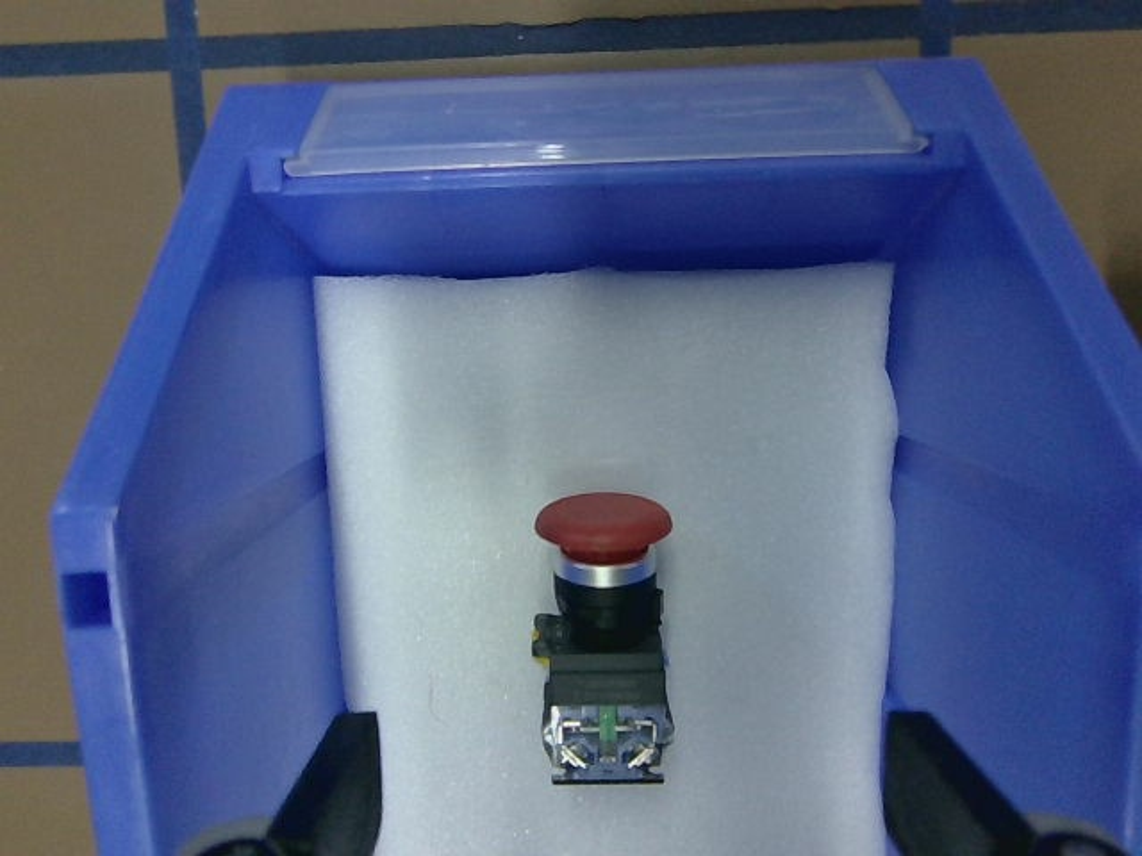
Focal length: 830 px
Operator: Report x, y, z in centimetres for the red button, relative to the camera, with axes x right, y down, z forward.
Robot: (0.6, 2.6, 22.1)
